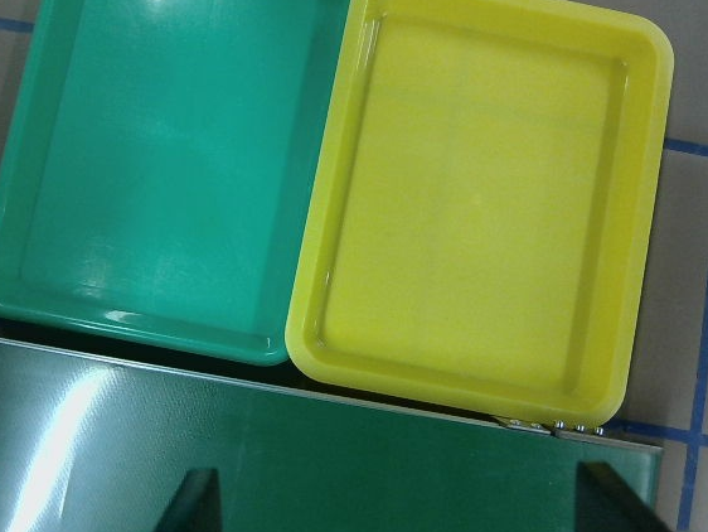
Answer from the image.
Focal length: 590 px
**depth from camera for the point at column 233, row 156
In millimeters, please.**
475 millimeters

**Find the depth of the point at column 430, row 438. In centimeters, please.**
39.8 centimeters

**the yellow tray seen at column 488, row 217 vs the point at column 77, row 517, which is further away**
The yellow tray seen at column 488, row 217

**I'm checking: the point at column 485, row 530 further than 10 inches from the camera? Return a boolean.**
True

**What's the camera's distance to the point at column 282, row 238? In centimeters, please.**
47.1 centimeters

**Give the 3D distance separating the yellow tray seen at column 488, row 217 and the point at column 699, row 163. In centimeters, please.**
18.6 centimeters

